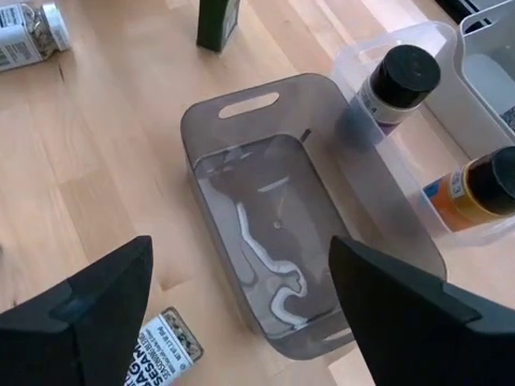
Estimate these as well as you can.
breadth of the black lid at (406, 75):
47 mm
